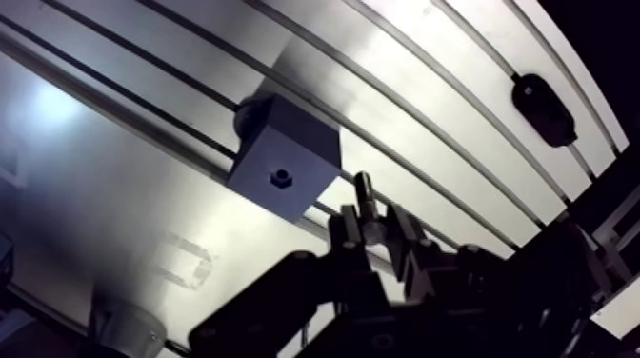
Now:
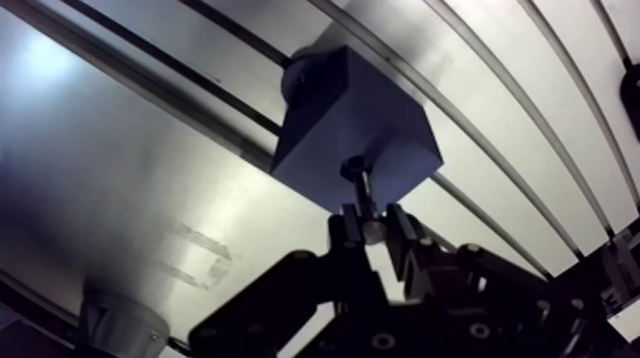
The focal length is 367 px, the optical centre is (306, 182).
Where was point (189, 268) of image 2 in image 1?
[179, 271]
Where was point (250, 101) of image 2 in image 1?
[214, 137]
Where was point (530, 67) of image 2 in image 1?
[421, 92]
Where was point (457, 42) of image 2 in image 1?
[358, 81]
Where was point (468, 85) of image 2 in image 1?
[371, 112]
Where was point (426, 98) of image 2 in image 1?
[340, 125]
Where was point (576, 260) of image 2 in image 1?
[511, 250]
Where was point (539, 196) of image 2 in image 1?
[455, 195]
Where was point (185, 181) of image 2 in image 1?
[171, 198]
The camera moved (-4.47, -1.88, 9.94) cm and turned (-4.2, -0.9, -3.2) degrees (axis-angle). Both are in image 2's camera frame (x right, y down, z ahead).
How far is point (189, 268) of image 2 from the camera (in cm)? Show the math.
Same point in image 1: (179, 271)
Lens distortion: too large to triangulate
Depth by eye ≈ 39.2 cm
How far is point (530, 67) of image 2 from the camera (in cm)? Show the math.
Same point in image 1: (421, 92)
Lens distortion: too large to triangulate
Depth by eye ≈ 22.4 cm
